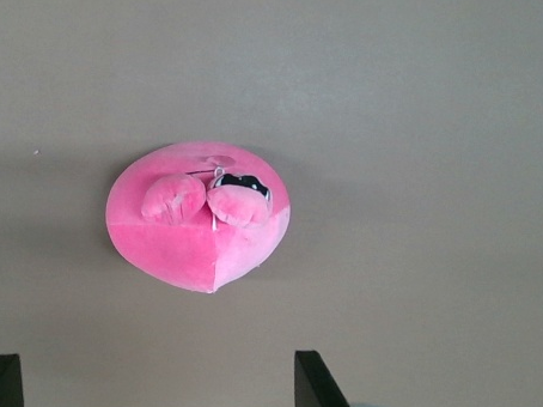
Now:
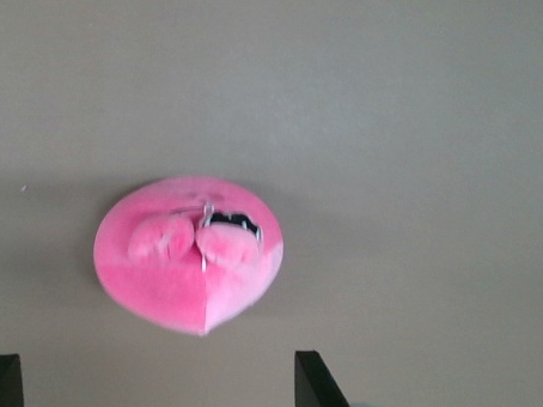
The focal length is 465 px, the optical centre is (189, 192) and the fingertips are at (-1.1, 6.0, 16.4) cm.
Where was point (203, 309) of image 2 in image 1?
[213, 268]
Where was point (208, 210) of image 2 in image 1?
[219, 172]
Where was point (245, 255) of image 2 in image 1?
[255, 215]
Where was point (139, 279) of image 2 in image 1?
[150, 238]
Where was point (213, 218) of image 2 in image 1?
[224, 180]
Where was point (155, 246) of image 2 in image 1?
[168, 205]
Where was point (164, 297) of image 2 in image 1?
[174, 256]
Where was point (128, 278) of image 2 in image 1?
[140, 237]
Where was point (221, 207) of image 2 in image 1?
[232, 170]
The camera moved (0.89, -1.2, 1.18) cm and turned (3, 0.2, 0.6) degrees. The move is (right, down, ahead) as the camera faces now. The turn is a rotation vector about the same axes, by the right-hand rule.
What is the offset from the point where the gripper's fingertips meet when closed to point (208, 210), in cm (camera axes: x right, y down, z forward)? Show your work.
Same point in image 1: (219, 172)
Lens distortion: small
Corrected for the turn = (219, 172) rotated by (-3, -0.2, -0.6) degrees = (217, 196)
Disparity in y = 196 − 210 = -14 px
Pixels from centre = 196 − 192 = 4 px
Depth = (focal length × move down − pixels from centre × move ahead) / disparity = (465 × (-1.2) − 4 × 1.18) / (-14) = (-558 − 4.72) / (-14) = -562.72 / (-14) = 40.2 cm
Right of the camera = (x − centre x) × depth / focal length = (208 − 189) × 40.2 / 465 = 1.6 cm
Down from the camera = (y − centre y) × depth / focal length = (210 − 192) × 40.2 / 465 = 1.6 cm
Offset = (right, down, depth) − fingertips = (1.6, 1.6, 40.2) − (-1.1, 6.0, 16.4) = (2.7, -4.4, 23.8) cm
Between the fingers? no
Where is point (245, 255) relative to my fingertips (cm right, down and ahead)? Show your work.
Same point in image 1: (255, 215)
Lens distortion: small
Corrected for the turn = (255, 215) rotated by (-3, -0.2, -0.6) degrees = (254, 239)
Disparity in y = 239 − 255 = -16 px
Pixels from centre = 239 − 192 = 47 px
Depth = (focal length × move down − pixels from centre × move ahead) / disparity = (465 × (-1.2) − 47 × 1.18) / (-16) = (-558 − 55.46) / (-16) = -613.46 / (-16) = 38.3 cm
Right of the camera = (x − centre x) × depth / focal length = (245 − 189) × 38.3 / 465 = 4.6 cm
Down from the camera = (y − centre y) × depth / focal length = (255 − 192) × 38.3 / 465 = 5.2 cm
Offset = (right, down, depth) − fingertips = (4.6, 5.2, 38.3) − (-1.1, 6.0, 16.4) = (5.7, -0.8, 21.9) cm
Between the fingers? no
